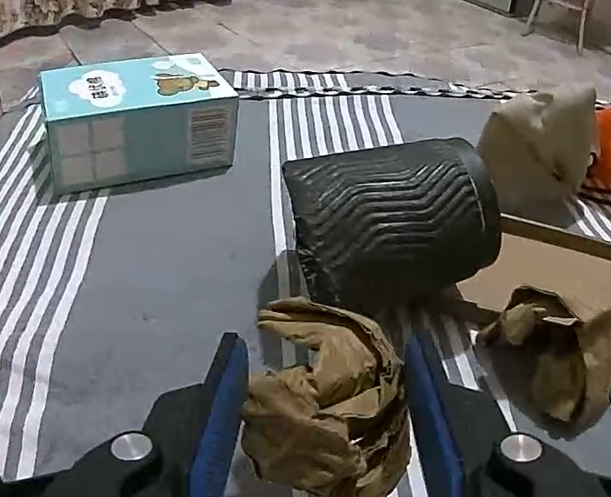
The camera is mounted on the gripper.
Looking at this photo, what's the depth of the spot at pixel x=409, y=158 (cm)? Roughly 19.3cm.
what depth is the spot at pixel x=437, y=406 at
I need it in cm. Roughly 8.7cm.
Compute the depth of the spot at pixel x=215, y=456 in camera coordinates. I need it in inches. Roughly 3.2in.
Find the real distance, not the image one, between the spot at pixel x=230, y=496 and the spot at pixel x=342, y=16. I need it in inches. Roughly 89.2in.
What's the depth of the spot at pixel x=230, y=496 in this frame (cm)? Roughly 16.0cm.
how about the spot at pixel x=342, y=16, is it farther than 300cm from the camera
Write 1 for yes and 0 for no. 0
